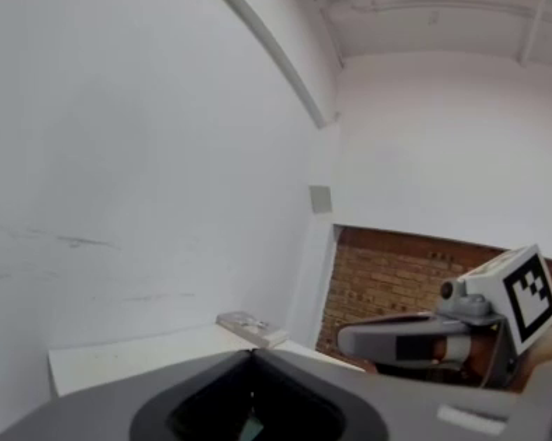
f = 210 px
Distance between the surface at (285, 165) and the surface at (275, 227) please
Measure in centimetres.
34.8 centimetres
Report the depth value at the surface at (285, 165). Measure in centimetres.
118.2 centimetres
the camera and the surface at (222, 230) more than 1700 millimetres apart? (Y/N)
N
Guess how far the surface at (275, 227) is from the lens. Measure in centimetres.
114.0 centimetres
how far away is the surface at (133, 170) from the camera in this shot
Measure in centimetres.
48.3 centimetres
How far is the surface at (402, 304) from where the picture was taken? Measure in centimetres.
134.0 centimetres
